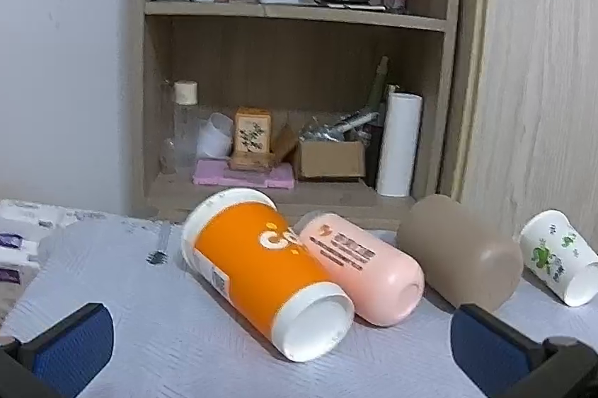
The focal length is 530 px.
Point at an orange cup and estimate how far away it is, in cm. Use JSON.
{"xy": [240, 242], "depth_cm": 38.8}
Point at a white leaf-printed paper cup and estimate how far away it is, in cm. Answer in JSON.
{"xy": [554, 251], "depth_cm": 44.5}
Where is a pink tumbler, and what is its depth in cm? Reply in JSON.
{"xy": [381, 280], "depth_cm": 38.2}
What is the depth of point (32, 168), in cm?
118.2
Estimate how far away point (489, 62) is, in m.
0.716
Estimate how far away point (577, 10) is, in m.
0.687
